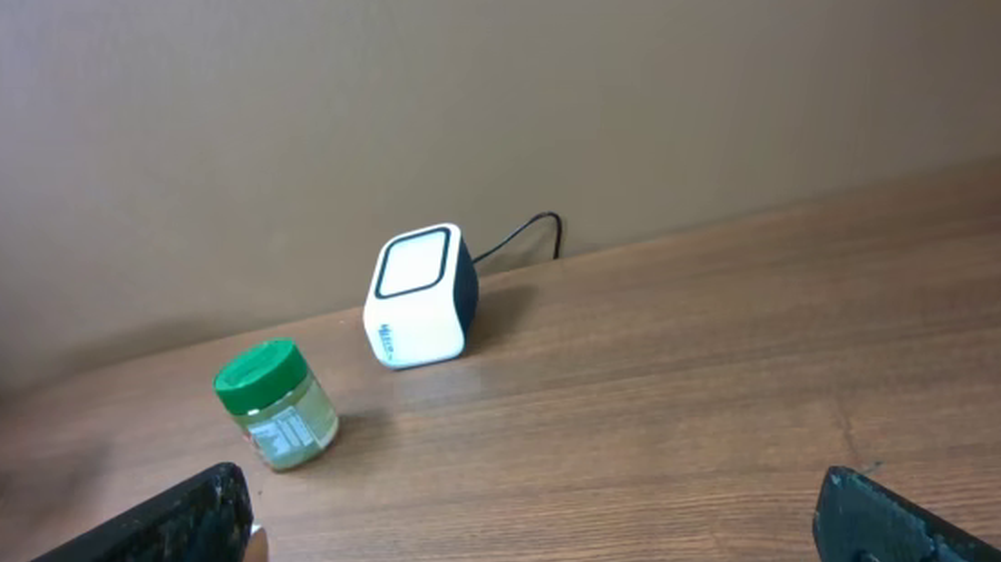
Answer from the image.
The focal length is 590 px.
Between the white barcode scanner at (423, 287) and the green-lidded jar at (271, 394), the distance is 15.4 centimetres.
At its longest, the green-lidded jar at (271, 394) measures roughly 9.8 centimetres.
From the viewpoint of this photo, the white barcode scanner at (423, 287) is 52.3 centimetres away.
